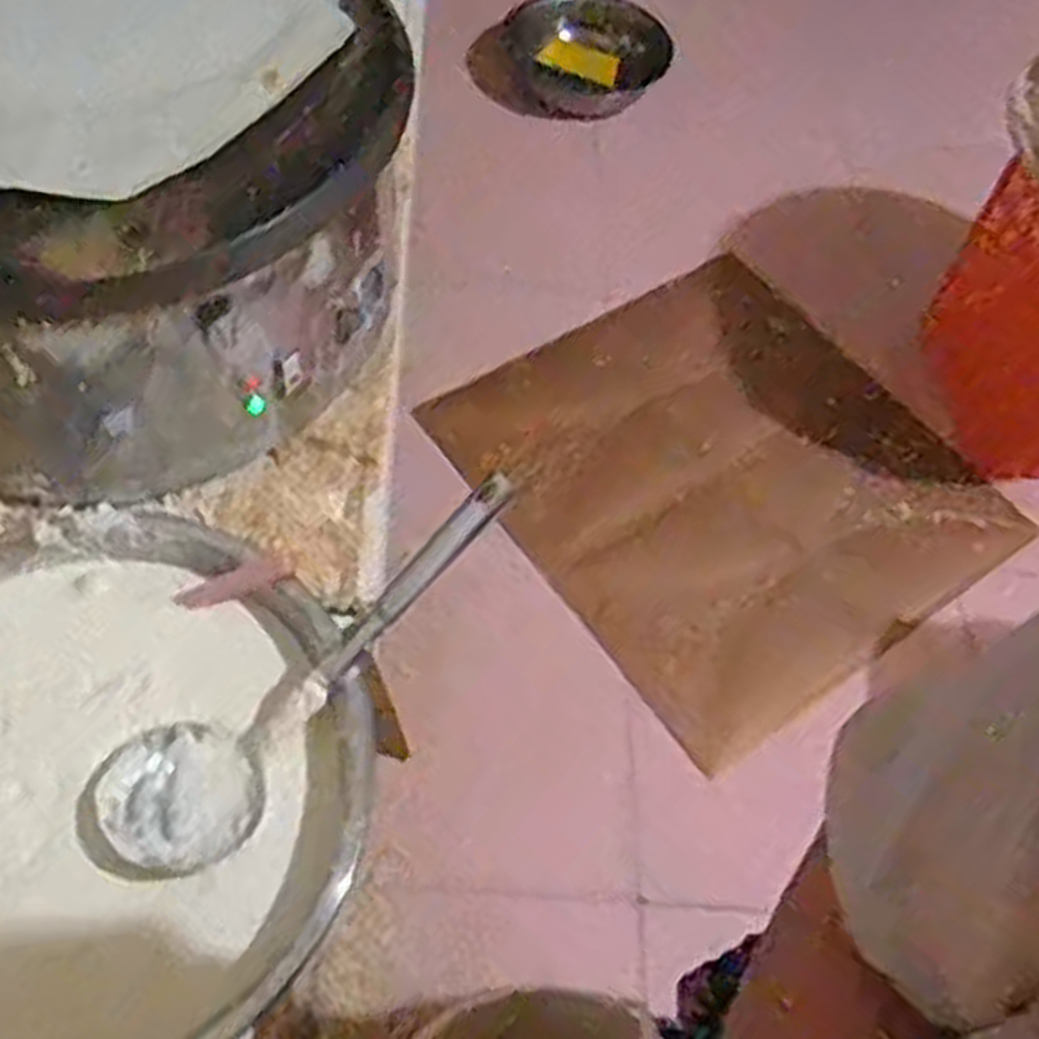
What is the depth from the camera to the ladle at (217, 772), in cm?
77.6
